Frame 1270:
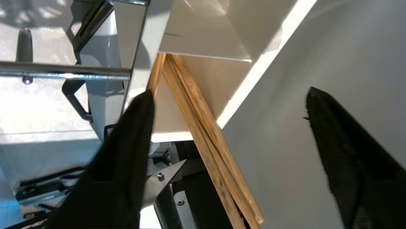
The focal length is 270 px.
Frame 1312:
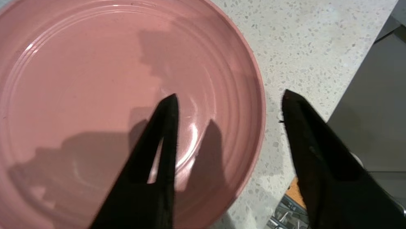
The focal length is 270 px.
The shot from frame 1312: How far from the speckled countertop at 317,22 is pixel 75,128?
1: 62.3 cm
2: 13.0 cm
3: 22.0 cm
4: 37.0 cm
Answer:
3
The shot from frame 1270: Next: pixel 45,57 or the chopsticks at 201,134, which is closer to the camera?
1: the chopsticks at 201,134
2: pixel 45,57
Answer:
1
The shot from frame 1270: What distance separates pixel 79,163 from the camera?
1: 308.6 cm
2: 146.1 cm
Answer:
2
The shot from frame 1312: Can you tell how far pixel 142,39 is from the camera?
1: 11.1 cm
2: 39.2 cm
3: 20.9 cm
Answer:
3
